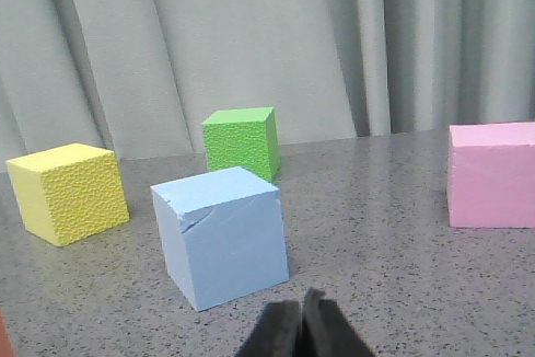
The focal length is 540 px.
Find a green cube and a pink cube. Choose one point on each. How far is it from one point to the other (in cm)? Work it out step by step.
Green cube: at (239, 136), depth ~ 49.6 cm
Pink cube: at (499, 175), depth ~ 35.9 cm
Difference in the image plane ~ 19.5 cm
Depth difference = 49.6 - 35.9 = 13.7 cm
Straight-line distance = sqrt(difference in the image plane**2 + depth difference**2) = sqrt(19.5**2 + 13.7**2) = 23.8 cm
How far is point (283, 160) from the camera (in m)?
0.578
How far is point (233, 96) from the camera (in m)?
0.625
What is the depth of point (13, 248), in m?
0.416
